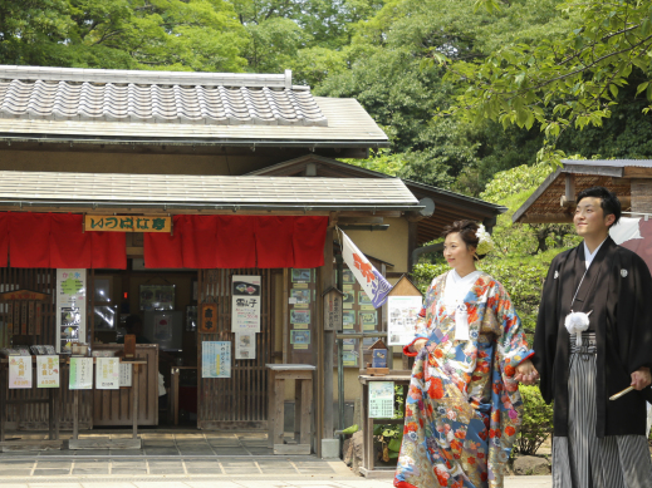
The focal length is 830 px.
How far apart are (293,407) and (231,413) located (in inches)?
45.5

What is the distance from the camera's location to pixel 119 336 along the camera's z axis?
497 inches

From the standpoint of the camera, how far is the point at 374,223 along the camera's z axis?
31.6ft

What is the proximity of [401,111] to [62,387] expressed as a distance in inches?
620

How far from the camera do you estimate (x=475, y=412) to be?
17.8ft

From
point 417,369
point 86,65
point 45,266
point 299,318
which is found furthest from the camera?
point 86,65

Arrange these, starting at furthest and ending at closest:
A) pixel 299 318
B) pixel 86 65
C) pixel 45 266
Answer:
pixel 86 65
pixel 299 318
pixel 45 266

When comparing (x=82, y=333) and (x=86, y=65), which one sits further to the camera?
(x=86, y=65)

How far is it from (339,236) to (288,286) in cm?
169

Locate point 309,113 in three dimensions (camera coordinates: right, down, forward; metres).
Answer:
(-0.22, -1.74, 11.04)

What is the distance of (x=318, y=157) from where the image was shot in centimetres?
1042

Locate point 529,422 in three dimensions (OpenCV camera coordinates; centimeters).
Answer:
(214, 188, 884)

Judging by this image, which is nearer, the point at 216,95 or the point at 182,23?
the point at 216,95

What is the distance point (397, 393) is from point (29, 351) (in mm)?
4325

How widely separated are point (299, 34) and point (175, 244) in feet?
66.4

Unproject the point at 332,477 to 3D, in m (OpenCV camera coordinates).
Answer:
(0.06, 2.35, 8.27)

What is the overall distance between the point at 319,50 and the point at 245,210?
792 inches

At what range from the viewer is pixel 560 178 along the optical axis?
9.53 meters

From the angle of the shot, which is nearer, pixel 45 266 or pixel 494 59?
pixel 494 59

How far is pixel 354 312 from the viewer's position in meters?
11.7

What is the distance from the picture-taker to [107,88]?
1145 centimetres

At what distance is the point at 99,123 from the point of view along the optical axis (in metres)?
10.1

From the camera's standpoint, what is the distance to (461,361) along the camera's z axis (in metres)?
5.51
